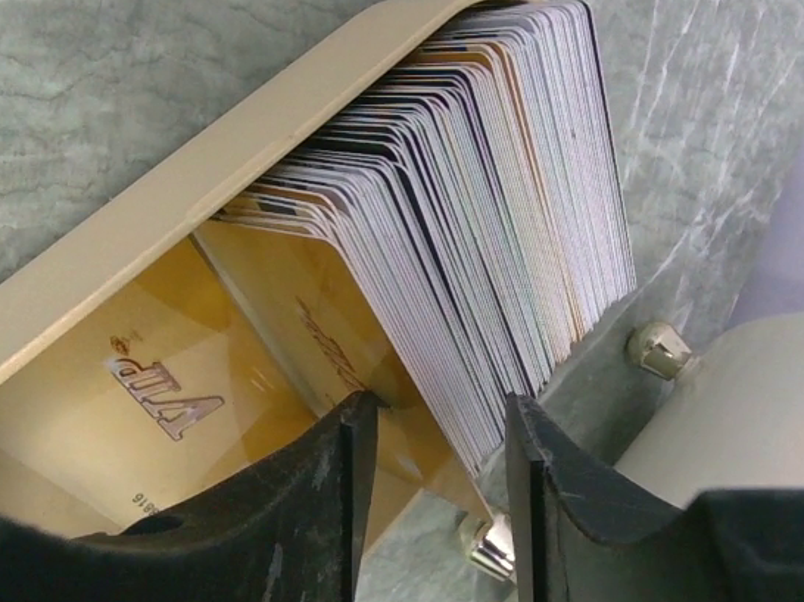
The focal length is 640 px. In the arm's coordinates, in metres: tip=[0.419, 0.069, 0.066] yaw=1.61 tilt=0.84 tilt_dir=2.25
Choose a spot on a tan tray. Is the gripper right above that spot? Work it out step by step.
Tan tray: pixel (109, 212)
Spot straight below the gripper: (440, 406)
Offset right in the picture: about -0.050 m
Offset up in the picture: about 0.045 m
Picture right, in the arm's axes = (cos(yaw), sin(yaw)) = (cos(1.61), sin(1.61)) = (-0.039, 0.999)
Picture up, in the arm's axes = (-sin(yaw), cos(yaw)) = (-0.999, -0.039)
Move = offset right * picture right + offset up * picture up = -0.050 * (-0.039, 0.999) + 0.045 * (-0.999, -0.039) = (-0.043, -0.052) m
New position = tip + move = (0.419, 0.069) + (-0.043, -0.052) = (0.376, 0.017) m
Distance to move = sqrt((-0.043)^2 + (-0.052)^2) = 0.067 m
Lined up (within 0.02 m)? 0.067 >= 0.02, so no
